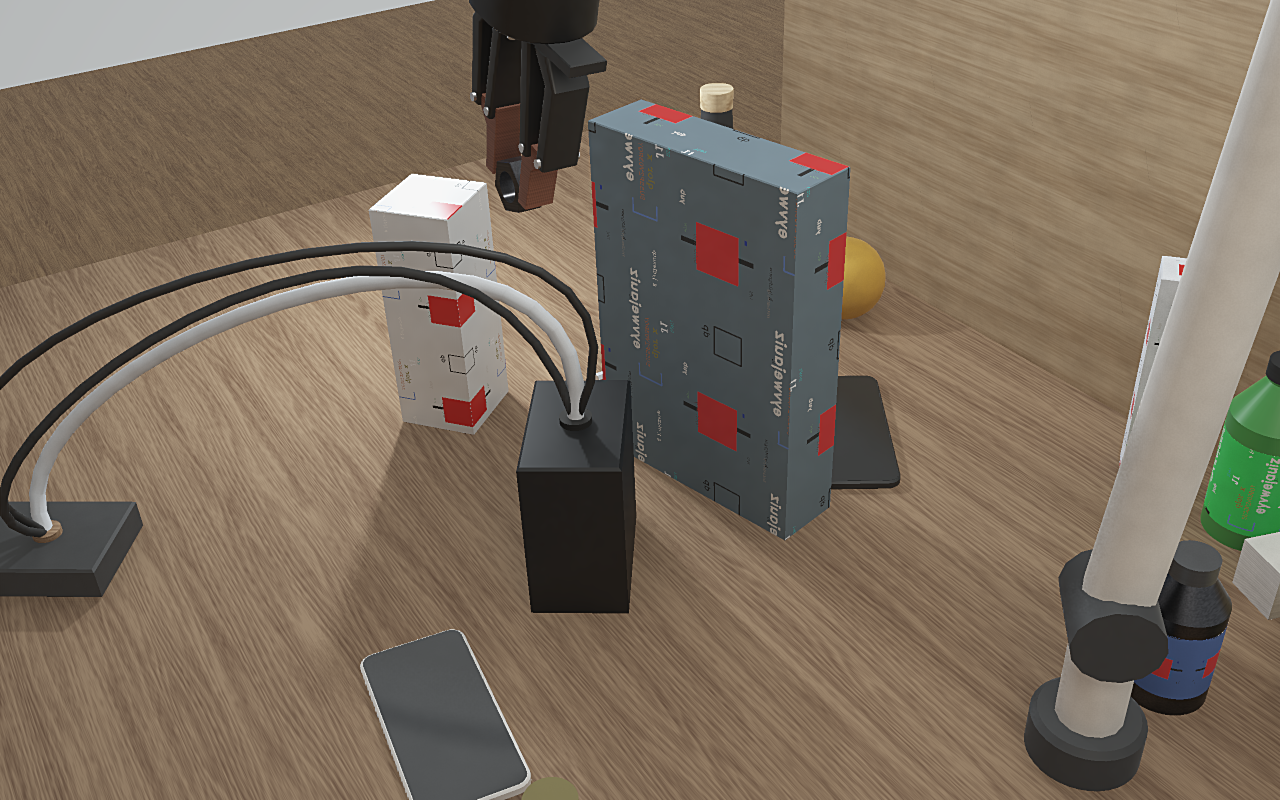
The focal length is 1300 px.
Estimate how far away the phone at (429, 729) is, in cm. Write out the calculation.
Physical size ≈ 7.5 cm
Endpoints: (388, 745), (497, 704)
Apparent size = sqrt((497 - 388)^2 + (745 - 704)^2) = 116 px
Distance from the camera = focal length * physical size / apparent size = 1300 * 7.5 / 116 = 84.1 cm
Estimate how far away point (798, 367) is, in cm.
92.4
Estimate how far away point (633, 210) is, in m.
0.967
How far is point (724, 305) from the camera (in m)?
0.939
